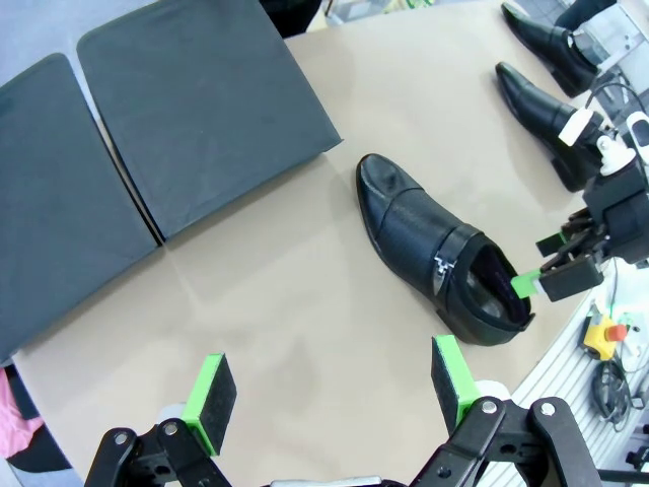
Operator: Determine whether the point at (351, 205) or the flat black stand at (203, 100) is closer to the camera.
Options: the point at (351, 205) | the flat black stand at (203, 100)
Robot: the flat black stand at (203, 100)
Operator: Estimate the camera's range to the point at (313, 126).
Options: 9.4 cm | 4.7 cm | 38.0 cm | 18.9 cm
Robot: 38.0 cm
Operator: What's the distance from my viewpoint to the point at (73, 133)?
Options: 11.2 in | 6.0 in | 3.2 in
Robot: 11.2 in
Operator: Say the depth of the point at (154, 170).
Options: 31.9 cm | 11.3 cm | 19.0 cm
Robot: 31.9 cm
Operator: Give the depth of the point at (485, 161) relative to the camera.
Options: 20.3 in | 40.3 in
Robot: 20.3 in
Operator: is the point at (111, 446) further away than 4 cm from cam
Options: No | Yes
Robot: Yes
